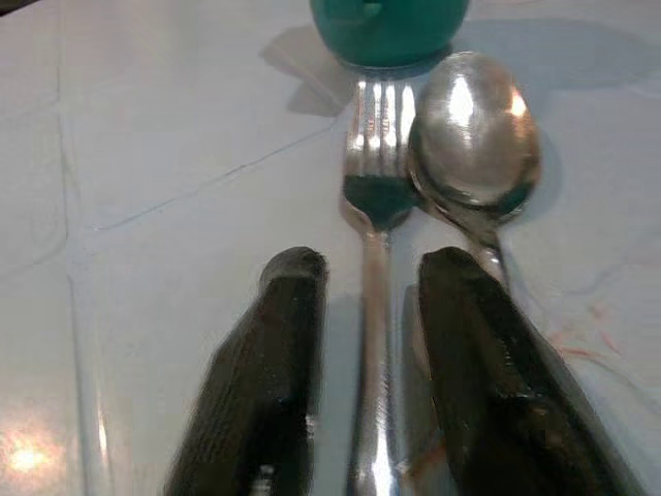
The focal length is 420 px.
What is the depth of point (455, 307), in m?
0.081
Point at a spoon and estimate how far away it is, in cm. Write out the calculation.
Position in the image: (473, 157)
Endpoints: (411, 147), (535, 183)
Span in pixels = √((535 − 411)² + (183 − 147)²) = 129 px
Physical span ≈ 3.9 cm
Distance = focal length × physical span ÷ span in pixels = 420 × 3.9 ÷ 129 = 12.7 cm
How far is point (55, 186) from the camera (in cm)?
14.5
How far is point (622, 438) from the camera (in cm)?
7.8
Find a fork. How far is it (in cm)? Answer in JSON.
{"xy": [379, 195], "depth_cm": 13.2}
